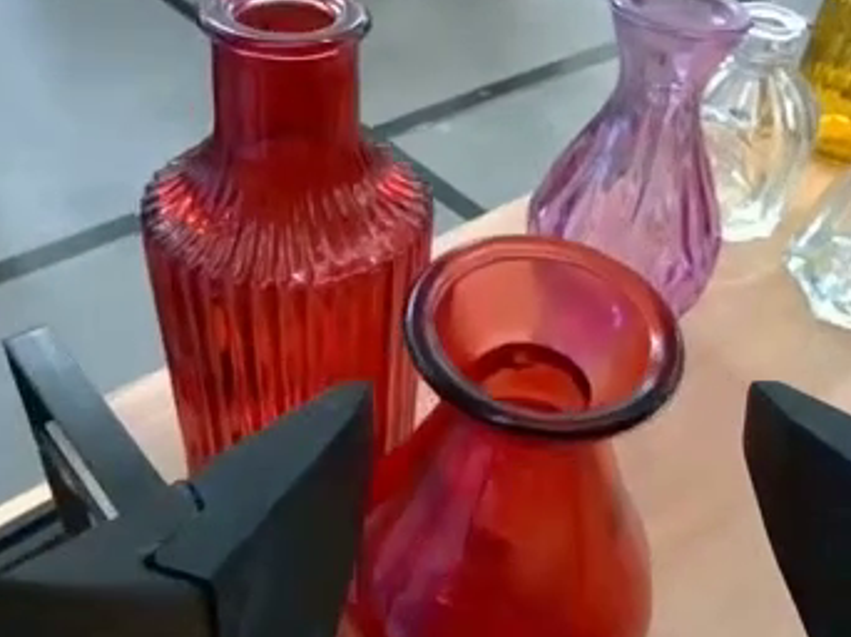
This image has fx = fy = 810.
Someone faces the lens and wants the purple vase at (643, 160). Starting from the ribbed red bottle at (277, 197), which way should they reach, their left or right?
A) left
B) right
A) left
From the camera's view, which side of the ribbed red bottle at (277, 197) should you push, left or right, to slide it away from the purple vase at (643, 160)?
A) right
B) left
A) right
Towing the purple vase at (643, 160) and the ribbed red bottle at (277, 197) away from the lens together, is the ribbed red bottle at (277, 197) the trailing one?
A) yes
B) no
A) yes
